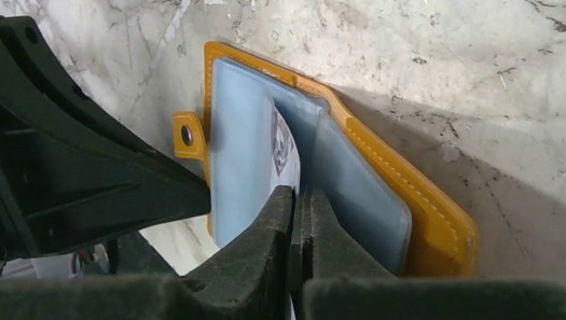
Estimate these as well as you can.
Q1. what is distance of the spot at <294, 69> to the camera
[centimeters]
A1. Close to 17 centimeters.

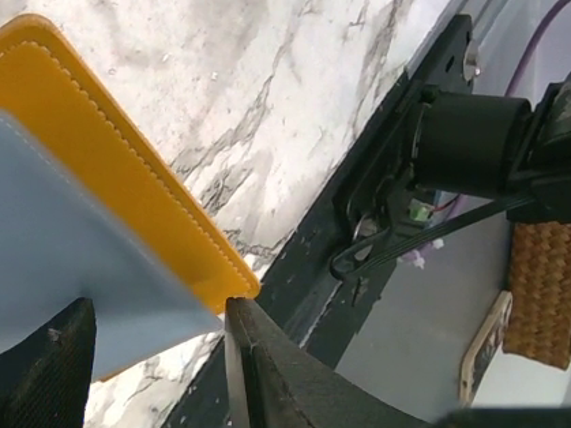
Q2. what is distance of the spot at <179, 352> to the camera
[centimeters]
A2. Close to 24 centimeters.

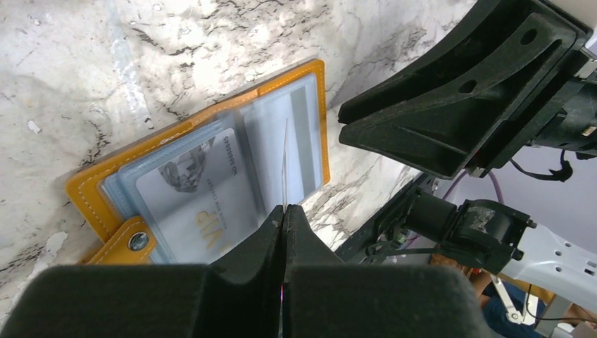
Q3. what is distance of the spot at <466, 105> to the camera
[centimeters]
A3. Close to 18 centimeters.

